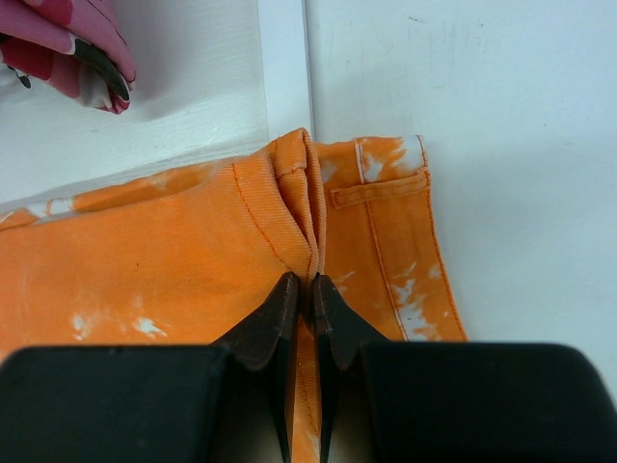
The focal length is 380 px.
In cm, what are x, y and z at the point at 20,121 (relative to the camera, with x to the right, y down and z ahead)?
(-20.2, -7.7, 26.6)

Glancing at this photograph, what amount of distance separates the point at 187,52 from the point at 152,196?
105 mm

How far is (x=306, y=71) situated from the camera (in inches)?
9.79

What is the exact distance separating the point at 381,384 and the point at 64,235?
25.9 cm

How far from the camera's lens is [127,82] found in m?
0.228

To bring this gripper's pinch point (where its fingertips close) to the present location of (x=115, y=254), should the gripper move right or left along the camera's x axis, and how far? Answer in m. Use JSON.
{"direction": "left", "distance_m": 0.114}

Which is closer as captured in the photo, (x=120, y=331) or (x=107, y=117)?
(x=120, y=331)

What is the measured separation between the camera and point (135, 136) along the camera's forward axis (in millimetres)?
266

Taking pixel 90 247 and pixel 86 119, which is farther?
pixel 86 119

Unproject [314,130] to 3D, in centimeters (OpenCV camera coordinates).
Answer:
(0.7, -6.9, 26.3)

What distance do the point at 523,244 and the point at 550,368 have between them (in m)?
0.273

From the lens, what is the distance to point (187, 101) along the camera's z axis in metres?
0.264

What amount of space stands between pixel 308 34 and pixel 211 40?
0.067 metres

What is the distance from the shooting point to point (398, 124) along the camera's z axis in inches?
10.38

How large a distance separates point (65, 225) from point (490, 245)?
0.942 feet

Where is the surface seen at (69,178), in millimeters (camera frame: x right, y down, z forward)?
(-168, -37, 269)

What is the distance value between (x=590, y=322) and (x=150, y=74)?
36.1 cm

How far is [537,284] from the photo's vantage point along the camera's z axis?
0.271m

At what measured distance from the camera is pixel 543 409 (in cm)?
3.0

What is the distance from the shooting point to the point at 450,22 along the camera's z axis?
0.257 m

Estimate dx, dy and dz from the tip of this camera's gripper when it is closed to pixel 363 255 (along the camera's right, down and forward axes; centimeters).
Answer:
(3.7, -0.5, 9.3)

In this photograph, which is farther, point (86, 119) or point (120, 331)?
point (86, 119)

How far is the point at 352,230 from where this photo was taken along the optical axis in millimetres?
239

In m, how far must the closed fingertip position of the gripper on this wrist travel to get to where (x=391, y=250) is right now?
0.110

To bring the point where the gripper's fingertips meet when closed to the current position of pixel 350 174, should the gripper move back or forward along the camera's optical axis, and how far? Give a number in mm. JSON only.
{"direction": "forward", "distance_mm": 85}
